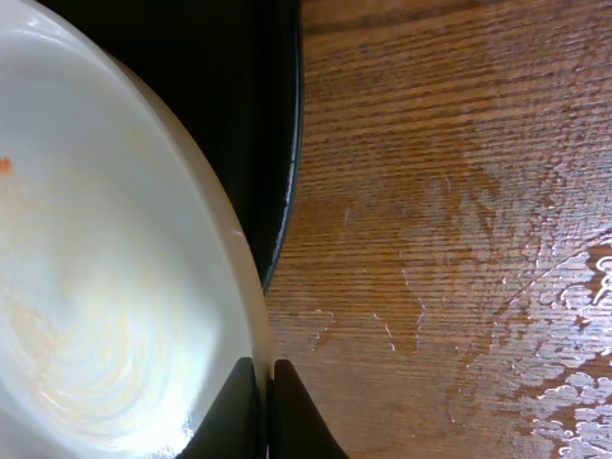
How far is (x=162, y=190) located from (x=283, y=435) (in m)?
0.079

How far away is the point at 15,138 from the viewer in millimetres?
129

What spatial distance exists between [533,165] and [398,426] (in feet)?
0.385

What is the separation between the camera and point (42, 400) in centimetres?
15.3

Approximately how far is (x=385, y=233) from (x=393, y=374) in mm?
61

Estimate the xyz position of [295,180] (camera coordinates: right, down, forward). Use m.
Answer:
(-0.003, -0.014, 0.123)

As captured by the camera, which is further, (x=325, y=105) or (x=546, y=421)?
(x=546, y=421)

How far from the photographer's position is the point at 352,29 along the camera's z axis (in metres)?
0.111

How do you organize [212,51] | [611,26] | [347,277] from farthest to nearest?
[347,277] → [212,51] → [611,26]

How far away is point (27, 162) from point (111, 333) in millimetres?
65

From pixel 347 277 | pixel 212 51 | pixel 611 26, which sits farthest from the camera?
pixel 347 277

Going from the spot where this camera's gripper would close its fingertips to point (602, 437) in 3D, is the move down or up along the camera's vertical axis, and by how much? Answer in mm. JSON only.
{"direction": "down", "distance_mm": 37}

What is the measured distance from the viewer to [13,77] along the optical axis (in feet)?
0.395

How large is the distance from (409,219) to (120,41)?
10.8 centimetres

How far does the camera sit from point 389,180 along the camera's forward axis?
0.128 m

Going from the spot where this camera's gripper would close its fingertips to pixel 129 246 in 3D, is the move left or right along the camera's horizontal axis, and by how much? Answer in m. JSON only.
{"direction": "left", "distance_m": 0.045}

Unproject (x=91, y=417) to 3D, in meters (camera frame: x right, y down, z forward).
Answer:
(-0.080, 0.070, 0.146)

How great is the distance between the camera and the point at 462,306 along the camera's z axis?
0.142 metres

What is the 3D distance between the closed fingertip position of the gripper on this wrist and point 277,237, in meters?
0.052

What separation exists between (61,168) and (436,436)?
0.174m

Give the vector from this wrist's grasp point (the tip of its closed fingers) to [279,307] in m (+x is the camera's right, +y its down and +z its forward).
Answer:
(0.000, -0.004, 0.068)

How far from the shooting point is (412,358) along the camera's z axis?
15.8cm

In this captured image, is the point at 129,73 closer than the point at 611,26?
No

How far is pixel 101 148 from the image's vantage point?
119 mm

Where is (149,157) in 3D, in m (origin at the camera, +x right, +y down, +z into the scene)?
(-0.045, -0.021, 0.114)

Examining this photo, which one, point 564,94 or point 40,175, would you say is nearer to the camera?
point 564,94

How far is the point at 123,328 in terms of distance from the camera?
134mm
